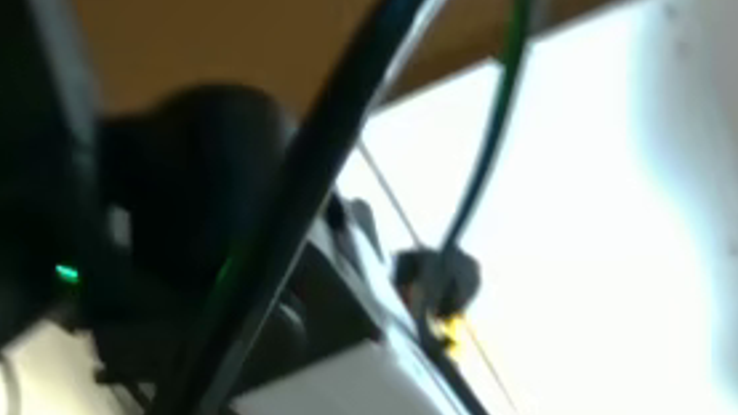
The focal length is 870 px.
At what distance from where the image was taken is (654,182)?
293.3 centimetres

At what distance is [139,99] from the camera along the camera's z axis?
2.712 ft

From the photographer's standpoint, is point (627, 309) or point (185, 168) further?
point (627, 309)

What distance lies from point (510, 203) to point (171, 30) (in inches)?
88.54

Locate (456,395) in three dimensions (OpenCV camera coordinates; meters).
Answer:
(0.031, 0.069, 0.327)

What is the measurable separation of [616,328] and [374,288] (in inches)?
123.89

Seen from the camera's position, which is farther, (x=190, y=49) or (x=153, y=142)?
(x=190, y=49)

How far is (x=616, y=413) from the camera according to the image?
138.38 inches

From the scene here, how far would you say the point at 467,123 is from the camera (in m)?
2.787

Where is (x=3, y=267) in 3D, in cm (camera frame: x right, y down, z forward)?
(-9.6, 1.5, 21.4)

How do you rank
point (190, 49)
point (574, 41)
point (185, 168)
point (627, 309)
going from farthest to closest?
point (627, 309)
point (574, 41)
point (190, 49)
point (185, 168)

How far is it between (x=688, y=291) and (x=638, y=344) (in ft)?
0.897

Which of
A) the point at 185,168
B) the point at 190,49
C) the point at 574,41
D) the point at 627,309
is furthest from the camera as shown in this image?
the point at 627,309

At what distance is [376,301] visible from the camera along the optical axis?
10.36 inches

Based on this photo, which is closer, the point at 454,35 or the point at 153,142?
the point at 153,142

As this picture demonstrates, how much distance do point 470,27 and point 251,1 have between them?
20.0 cm

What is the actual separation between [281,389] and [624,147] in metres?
2.720

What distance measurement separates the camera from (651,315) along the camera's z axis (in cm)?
324.6

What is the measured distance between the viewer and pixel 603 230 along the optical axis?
3021mm

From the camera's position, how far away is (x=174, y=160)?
23.4cm

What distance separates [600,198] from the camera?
2.952 m

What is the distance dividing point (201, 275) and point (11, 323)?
5.7 centimetres

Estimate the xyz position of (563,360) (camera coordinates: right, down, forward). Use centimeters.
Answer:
(69.6, 57.1, 335.0)
